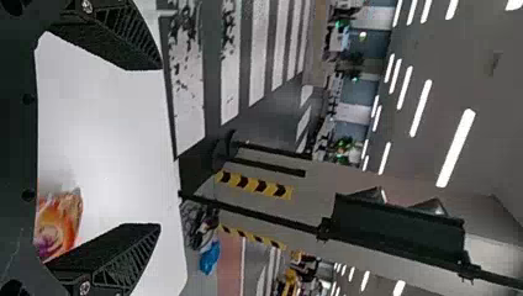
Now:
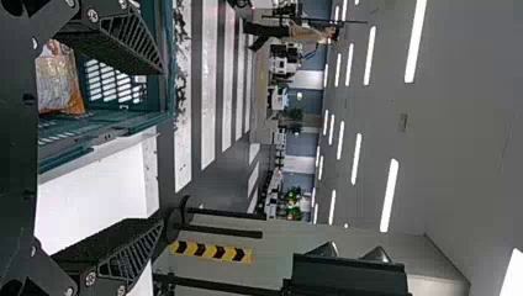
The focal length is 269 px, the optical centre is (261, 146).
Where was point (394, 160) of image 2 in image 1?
[469, 111]
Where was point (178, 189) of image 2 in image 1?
[224, 121]
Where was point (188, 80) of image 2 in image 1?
[238, 4]
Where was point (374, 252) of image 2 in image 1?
[428, 203]
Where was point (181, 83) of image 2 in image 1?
[231, 6]
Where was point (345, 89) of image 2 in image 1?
[420, 27]
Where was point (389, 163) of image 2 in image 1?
[461, 114]
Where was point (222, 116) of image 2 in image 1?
[274, 52]
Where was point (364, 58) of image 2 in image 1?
out of view
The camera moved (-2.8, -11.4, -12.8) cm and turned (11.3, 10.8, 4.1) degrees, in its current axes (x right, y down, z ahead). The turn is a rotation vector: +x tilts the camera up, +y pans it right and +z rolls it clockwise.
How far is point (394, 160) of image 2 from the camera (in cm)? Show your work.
Match in image 1: (469, 111)
Lens distortion: small
Without the rotation = (469, 111) rotated by (-11.3, -10.8, -4.1) degrees = (395, 154)
Parallax in y = 154 - 160 = -6 px, too small to triangulate
Depth by eye ≈ 406.4 cm
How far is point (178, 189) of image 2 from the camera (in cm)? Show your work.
Match in image 1: (224, 121)
Lens distortion: small
Without the rotation = (224, 121) rotated by (-11.3, -10.8, -4.1) degrees = (170, 179)
Parallax in y = 179 - 189 = -10 px
Pixels from centre = 179 - 146 = 33 px
Depth = (focal length * move down - pixels from centre * move ahead) / parallax = (269 * (-11.4) - 33 * (-12.8)) / (-10) = (-3066.6 - (-422.4)) / (-10) = -2644.2 / (-10) = 264.4 cm
